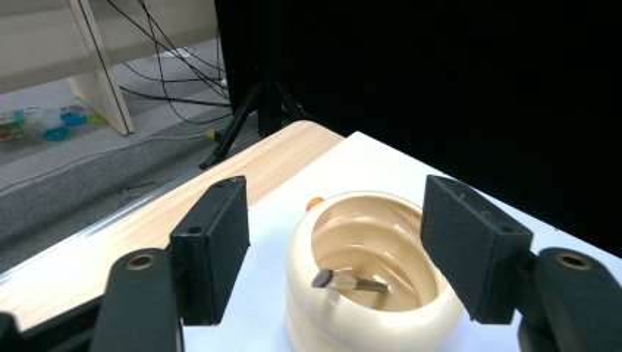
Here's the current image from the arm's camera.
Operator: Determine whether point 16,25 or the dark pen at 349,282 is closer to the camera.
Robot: The dark pen at 349,282
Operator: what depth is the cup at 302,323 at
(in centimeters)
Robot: 18.6 cm
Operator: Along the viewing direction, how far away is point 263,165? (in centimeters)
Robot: 41.1 cm
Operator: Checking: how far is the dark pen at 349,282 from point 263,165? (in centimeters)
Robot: 26.9 cm
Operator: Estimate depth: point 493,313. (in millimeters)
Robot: 74 mm
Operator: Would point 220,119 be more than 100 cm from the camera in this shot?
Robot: Yes
